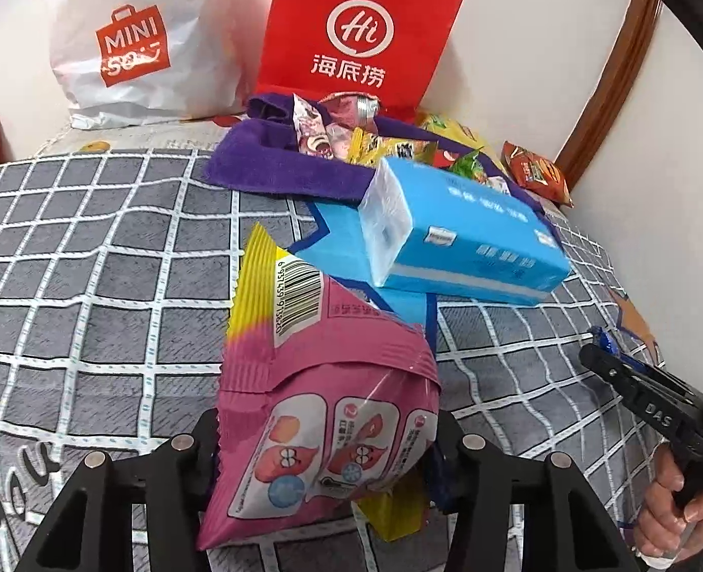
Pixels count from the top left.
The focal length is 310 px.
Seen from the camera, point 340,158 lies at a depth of 12 in.
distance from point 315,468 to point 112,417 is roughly 4 in
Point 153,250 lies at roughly 6 in from the camera.
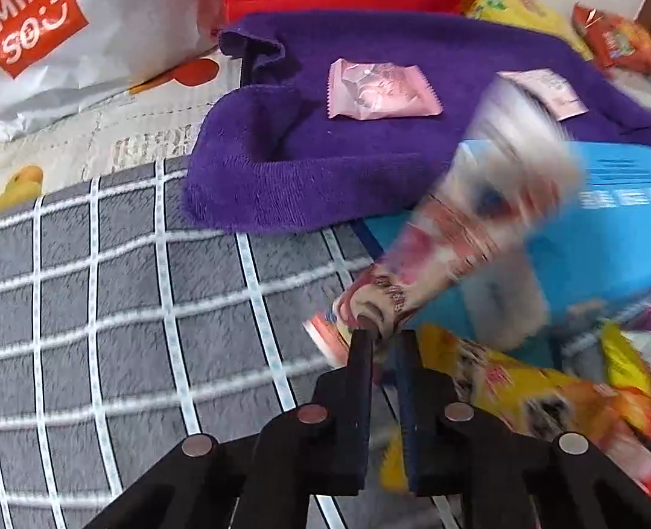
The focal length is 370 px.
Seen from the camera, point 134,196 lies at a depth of 7 in.
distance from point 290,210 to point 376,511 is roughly 5 in
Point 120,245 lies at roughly 7 in from the camera.
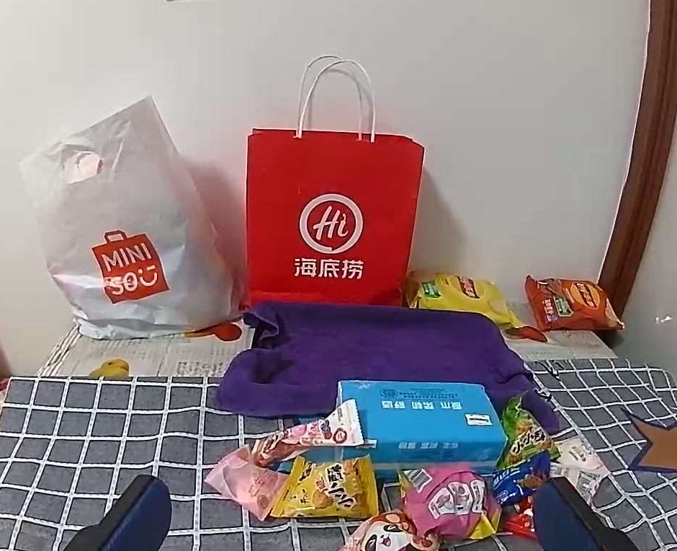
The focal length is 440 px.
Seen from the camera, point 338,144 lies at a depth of 22 in.
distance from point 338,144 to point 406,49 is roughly 8 in
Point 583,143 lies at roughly 27 in from the camera.
